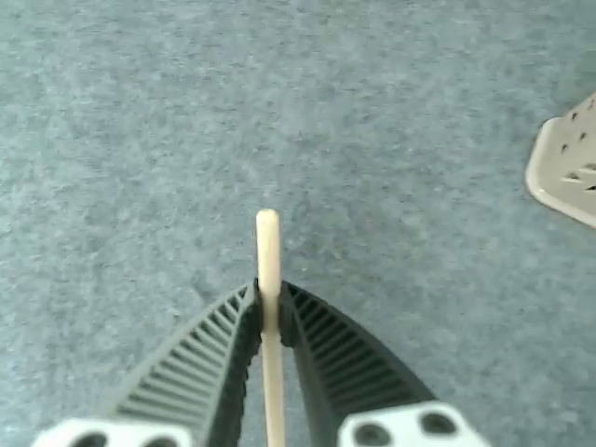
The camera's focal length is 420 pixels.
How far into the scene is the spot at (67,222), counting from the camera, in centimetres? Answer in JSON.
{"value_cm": 25.9}
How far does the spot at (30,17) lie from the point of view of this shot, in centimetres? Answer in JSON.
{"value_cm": 29.7}
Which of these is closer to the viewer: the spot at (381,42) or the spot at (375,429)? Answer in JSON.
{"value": "spot at (375,429)"}
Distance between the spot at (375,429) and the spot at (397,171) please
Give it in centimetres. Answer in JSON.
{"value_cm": 24.1}
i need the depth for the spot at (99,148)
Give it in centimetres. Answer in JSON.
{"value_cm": 27.5}
